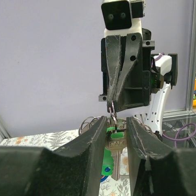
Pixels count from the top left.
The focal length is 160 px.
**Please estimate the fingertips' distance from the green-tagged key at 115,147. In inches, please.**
Roughly 1.2 inches

